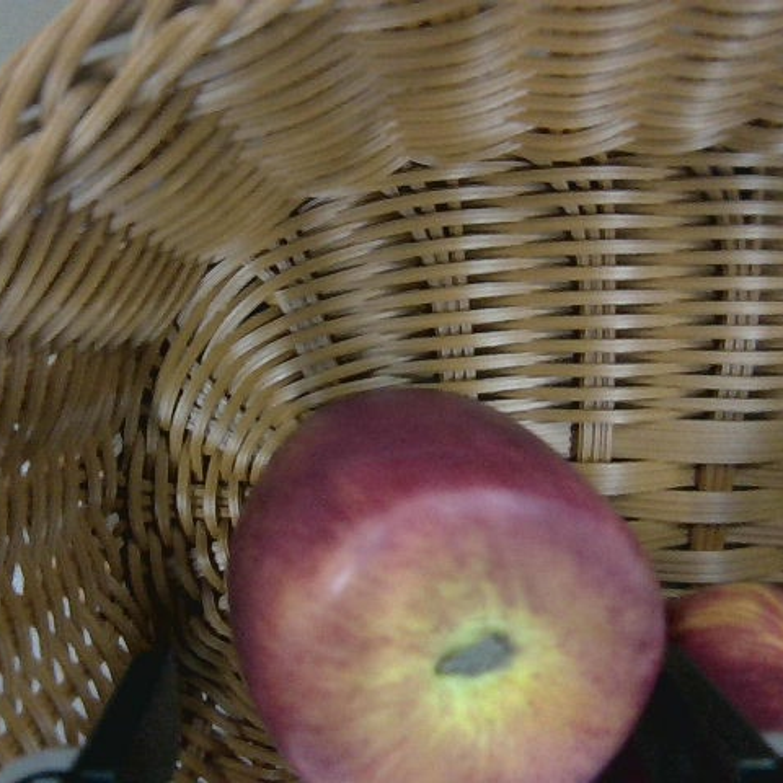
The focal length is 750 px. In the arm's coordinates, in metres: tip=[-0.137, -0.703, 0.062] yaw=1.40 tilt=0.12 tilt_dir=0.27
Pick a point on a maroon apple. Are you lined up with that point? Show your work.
Maroon apple: pixel (447, 607)
Spot straight below the gripper: (385, 594)
Error right in the image ≈ 0.002 m
Error up in the image ≈ 0.033 m
Image right, in the arm's axes = (cos(yaw), sin(yaw)) = (cos(1.40), sin(1.40)) = (0.170, 0.985)
Image up, in the arm's axes = (-sin(yaw), cos(yaw)) = (-0.985, 0.170)
Move = error right × image right + error up × image up = 0.002 × (0.170, 0.985) + 0.033 × (-0.985, 0.170) = (-0.032, 0.008) m
New position = tip + move = (-0.137, -0.703) + (-0.032, 0.008) = (-0.169, -0.695) m
Distance to move = √((-0.032)² + 0.008²) = 0.033 m
Lined up (within 0.02 m)? 0.033 ≥ 0.02, so no
